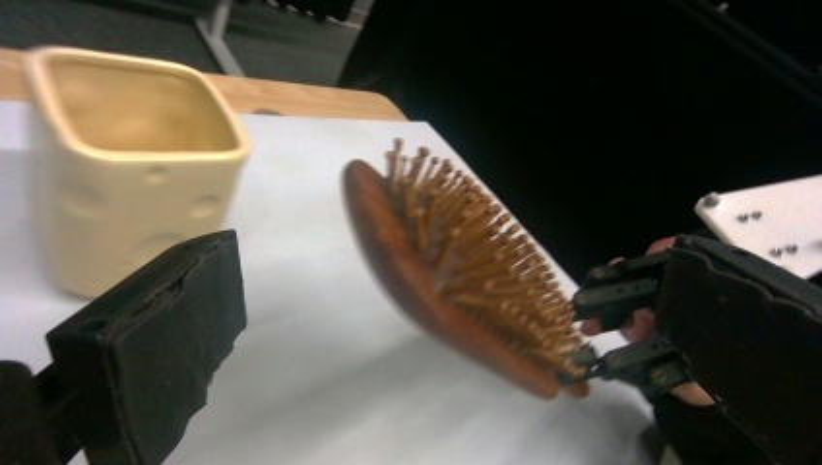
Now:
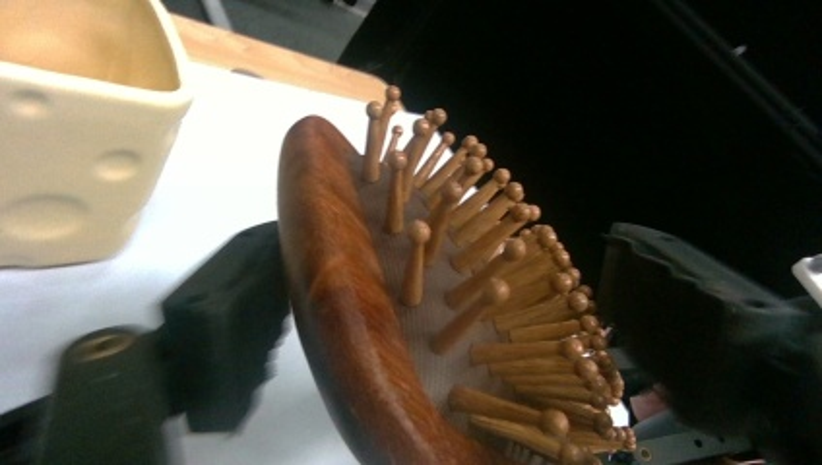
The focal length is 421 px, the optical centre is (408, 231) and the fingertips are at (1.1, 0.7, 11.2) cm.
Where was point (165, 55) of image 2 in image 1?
[222, 121]
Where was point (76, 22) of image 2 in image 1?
[155, 108]
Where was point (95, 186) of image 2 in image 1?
[191, 223]
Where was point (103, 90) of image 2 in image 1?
[197, 157]
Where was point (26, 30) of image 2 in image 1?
[125, 120]
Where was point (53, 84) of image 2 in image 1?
[169, 160]
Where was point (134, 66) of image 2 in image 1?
[197, 132]
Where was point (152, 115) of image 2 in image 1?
[225, 168]
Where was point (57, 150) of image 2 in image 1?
[168, 202]
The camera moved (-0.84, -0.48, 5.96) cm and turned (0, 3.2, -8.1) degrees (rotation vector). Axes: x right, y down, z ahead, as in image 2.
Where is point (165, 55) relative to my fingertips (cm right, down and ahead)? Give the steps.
In image 1: (222, 121)
Lens distortion: small
Without the rotation = (222, 121) rotated by (0, -3.2, 8.1) degrees = (211, 91)
Shift in x = 211 − 165 = 46 px
Pixels from centre = 211 − 408 = -197 px
Depth = (focal length × move right − pixels from centre × move ahead) / shift = (421 × (-0.84) − (-197) × 5.96) / 46 = (-353.64 − (-1174.12)) / 46 = 820.48 / 46 = 17.8 cm
Right of the camera = (x − centre x) × depth / focal length = (165 − 408) × 17.8 / 421 = -10.3 cm
Down from the camera = (y − centre y) × depth / focal length = (55 − 231) × 17.8 / 421 = -7.4 cm
From the fingertips = (right, down, depth) − fingertips = (-10.3, -7.4, 17.8) − (1.1, 0.7, 11.2) = (-11.4, -8.1, 6.6) cm
If I closed now, would that point be between the fingertips? no
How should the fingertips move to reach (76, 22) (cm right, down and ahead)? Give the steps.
In image 1: (155, 108)
Lens distortion: small
Without the rotation = (155, 108) rotated by (0, -3.2, 8.1) degrees = (143, 66)
Shift in x = 143 − 76 = 67 px
Pixels from centre = 143 − 408 = -265 px
Depth = (focal length × move right − pixels from centre × move ahead) / shift = (421 × (-0.84) − (-265) × 5.96) / 67 = (-353.64 − (-1579.4)) / 67 = 1225.76 / 67 = 18.3 cm
Right of the camera ≈ -14.6 cm
Down from the camera ≈ -9.2 cm
From the fingertips = (right, down, depth) − fingertips = (-14.6, -9.2, 18.3) − (1.1, 0.7, 11.2) = (-15.7, -9.9, 7.1) cm
If I closed now, would that point be between the fingertips? no
